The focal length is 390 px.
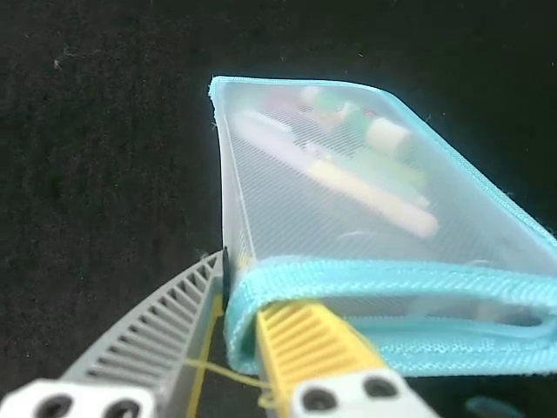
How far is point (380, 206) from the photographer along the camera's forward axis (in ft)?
0.690

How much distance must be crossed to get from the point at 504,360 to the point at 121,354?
112 millimetres

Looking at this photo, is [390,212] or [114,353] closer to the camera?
[114,353]

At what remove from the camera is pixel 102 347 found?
9.1cm

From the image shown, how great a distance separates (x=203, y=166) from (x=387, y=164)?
0.159 meters

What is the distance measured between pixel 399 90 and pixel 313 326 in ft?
0.901

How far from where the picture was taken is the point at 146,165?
1.109ft

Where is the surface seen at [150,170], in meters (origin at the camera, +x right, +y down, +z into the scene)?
(-0.109, -0.035, 0.336)

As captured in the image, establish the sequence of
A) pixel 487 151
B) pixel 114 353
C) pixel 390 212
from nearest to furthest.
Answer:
pixel 114 353 < pixel 390 212 < pixel 487 151

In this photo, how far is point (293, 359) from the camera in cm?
9.0

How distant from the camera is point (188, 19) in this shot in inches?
15.21

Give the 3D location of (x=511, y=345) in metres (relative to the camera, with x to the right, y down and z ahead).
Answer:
(0.074, 0.043, 0.125)

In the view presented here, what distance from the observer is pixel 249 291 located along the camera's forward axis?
108mm

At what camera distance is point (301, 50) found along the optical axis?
13.90 inches

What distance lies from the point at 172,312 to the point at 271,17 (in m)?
0.337

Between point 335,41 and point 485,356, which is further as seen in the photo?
point 335,41

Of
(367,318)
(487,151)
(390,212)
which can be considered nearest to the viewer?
(367,318)

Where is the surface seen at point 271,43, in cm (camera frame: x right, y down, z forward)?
(-0.7, -15.3, 36.1)

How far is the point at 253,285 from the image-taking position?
0.108 metres

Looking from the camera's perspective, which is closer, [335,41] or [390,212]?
[390,212]

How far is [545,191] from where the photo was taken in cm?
28.1

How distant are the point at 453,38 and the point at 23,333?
422 millimetres

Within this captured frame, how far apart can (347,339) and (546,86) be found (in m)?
0.315
